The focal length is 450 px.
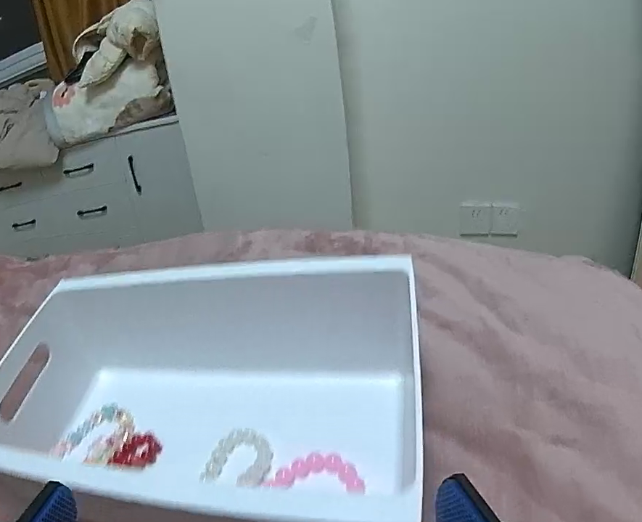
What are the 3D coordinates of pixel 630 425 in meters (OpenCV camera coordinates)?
(0.238, 0.105, 0.260)

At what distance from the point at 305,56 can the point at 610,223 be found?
0.933 metres

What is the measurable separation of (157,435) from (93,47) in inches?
57.43

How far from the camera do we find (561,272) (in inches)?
17.73

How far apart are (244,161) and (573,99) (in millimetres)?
845

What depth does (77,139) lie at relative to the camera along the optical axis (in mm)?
1300

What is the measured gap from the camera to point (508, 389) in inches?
12.22

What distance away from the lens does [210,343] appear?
0.336m

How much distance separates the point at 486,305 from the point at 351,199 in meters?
0.691

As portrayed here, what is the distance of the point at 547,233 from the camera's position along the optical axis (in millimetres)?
1163

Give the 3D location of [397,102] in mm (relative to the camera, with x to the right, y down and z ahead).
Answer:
(189, -387, 1023)

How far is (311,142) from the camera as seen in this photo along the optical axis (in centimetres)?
99.6

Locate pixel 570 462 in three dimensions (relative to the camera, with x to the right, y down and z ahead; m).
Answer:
(0.175, 0.123, 0.246)

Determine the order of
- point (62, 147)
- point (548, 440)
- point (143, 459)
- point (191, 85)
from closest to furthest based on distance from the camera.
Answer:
1. point (548, 440)
2. point (143, 459)
3. point (191, 85)
4. point (62, 147)

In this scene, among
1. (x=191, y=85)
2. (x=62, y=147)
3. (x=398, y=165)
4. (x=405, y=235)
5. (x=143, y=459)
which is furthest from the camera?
(x=62, y=147)

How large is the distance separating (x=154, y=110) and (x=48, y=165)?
0.471 m

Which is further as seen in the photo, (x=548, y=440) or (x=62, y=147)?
(x=62, y=147)

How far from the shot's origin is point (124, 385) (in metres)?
0.358

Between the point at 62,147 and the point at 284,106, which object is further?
the point at 62,147

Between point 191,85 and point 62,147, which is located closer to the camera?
point 191,85

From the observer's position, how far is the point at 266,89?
0.938 metres

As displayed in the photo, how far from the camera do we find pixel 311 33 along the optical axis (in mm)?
867

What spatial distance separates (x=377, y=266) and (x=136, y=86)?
4.067ft
